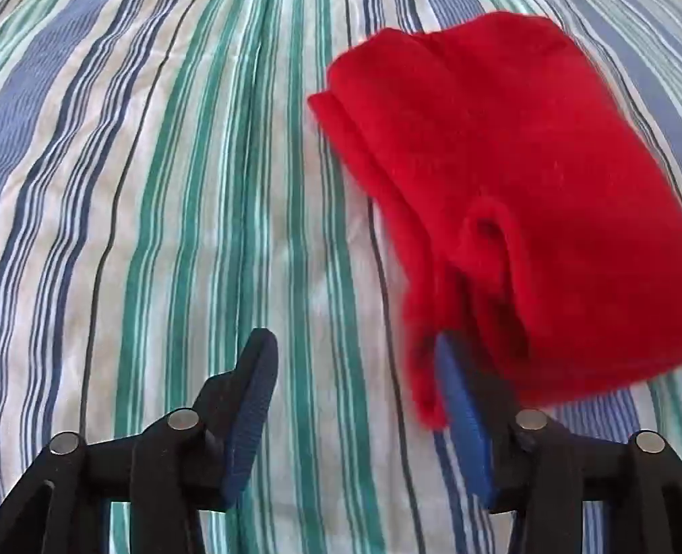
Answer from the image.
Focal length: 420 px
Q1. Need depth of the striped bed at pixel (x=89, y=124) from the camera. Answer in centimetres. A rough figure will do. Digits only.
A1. 18

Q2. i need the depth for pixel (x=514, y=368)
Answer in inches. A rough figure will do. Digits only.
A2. 6

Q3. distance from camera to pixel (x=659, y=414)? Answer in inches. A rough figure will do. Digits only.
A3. 6

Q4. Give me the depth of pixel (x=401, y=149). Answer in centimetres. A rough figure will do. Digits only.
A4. 18

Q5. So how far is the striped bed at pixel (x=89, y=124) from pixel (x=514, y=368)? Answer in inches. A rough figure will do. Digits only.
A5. 9

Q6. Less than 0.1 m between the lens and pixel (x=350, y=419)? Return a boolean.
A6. False

